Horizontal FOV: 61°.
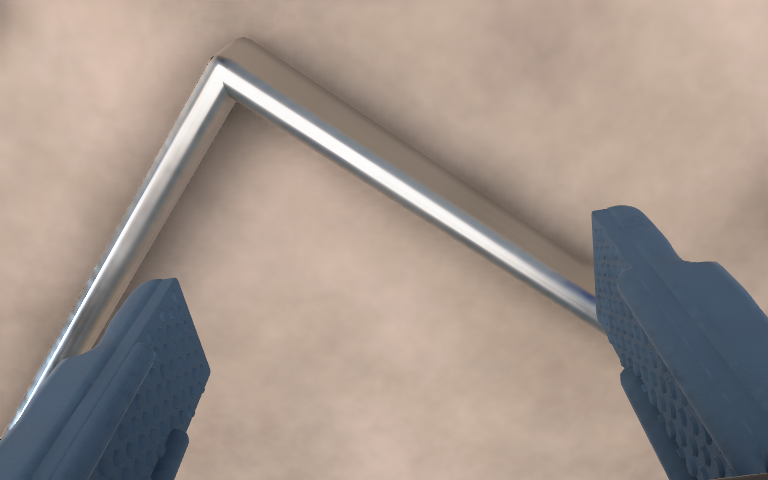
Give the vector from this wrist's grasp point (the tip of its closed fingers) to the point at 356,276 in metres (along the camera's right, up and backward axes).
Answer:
(-0.019, -0.011, -0.278)

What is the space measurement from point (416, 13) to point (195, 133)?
137 mm

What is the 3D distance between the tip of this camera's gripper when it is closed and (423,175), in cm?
20.9

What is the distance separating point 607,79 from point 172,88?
0.826ft

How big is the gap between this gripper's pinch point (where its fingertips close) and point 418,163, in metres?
0.224

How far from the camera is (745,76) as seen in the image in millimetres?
373

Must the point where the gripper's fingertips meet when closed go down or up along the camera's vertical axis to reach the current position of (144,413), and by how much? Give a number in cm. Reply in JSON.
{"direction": "down", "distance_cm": 2.0}

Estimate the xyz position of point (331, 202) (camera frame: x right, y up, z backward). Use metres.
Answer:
(-0.033, 0.024, -0.407)

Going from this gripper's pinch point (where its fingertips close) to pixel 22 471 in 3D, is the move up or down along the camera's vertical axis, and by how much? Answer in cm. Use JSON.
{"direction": "down", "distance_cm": 2.1}

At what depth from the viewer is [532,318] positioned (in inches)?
17.50

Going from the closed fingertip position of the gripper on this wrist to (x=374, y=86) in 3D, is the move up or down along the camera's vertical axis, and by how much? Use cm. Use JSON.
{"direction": "up", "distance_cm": 10.2}

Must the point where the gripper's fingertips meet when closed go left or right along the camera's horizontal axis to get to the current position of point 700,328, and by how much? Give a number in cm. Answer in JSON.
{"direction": "right", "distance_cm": 4.7}

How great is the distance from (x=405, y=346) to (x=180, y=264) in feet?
0.534

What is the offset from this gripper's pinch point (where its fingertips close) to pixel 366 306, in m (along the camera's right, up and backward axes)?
(-0.013, -0.032, -0.288)

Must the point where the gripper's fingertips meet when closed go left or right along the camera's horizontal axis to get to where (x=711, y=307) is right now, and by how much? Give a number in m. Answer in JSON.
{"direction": "right", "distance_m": 0.050}

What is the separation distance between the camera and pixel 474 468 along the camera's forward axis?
504mm

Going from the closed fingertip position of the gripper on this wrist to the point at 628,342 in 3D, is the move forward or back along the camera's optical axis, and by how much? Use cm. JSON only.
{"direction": "back", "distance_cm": 2.6}

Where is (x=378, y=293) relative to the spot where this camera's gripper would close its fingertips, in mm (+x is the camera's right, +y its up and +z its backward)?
(-5, -23, -283)

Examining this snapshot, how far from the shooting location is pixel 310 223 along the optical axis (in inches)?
16.29

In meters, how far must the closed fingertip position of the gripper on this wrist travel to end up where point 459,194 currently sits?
0.224
